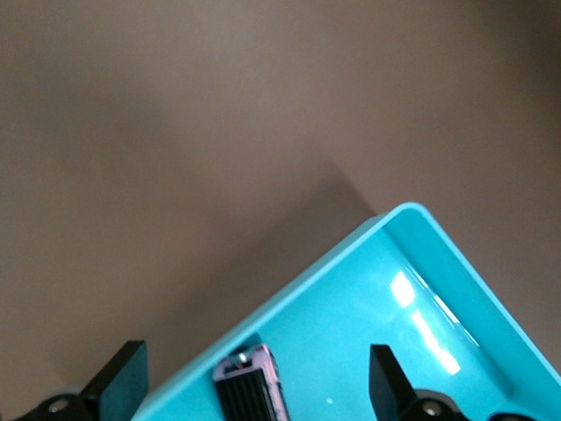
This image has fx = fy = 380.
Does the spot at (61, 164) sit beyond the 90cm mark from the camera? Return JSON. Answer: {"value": false}
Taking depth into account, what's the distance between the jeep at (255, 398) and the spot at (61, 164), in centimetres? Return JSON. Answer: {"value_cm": 27.8}
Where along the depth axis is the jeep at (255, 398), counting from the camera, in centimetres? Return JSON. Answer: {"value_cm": 31.1}
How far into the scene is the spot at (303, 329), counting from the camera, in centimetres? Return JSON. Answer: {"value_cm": 35.8}
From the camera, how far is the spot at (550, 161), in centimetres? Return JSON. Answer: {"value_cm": 36.6}
